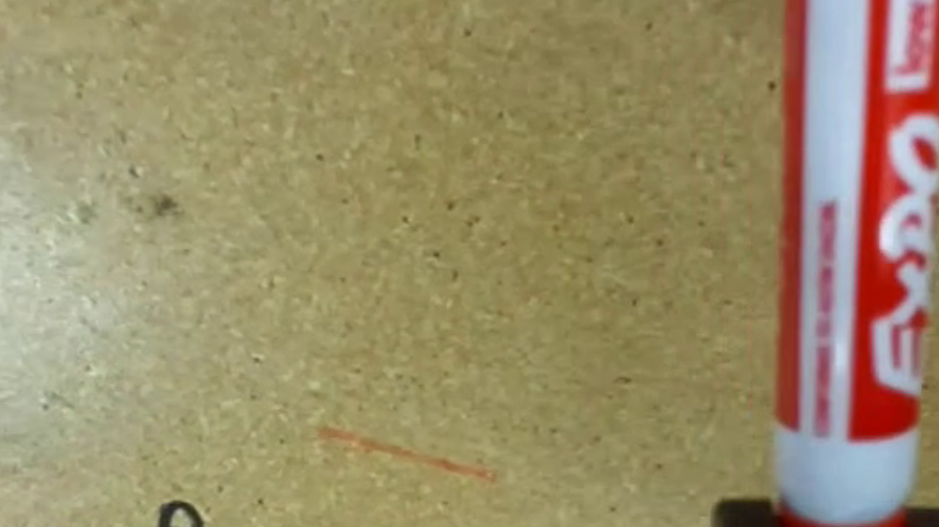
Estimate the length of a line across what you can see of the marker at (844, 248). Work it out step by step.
Real size ≈ 1.7 cm
Opposite edges: (782, 244), (933, 254)
Size in pixels = √((933 - 782)² + (254 - 244)²) = 151 px
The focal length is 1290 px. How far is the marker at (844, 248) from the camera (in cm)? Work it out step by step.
Depth = focal length · real size / size in pixels = 1290 · 1.7 / 151 = 14.5 cm
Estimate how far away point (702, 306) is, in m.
0.358
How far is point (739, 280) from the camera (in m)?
0.355
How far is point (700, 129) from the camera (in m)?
0.334
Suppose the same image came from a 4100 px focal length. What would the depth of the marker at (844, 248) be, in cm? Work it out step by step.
Depth = focal length · real size / size in pixels = 4100 · 1.7 / 151 = 46.2 cm
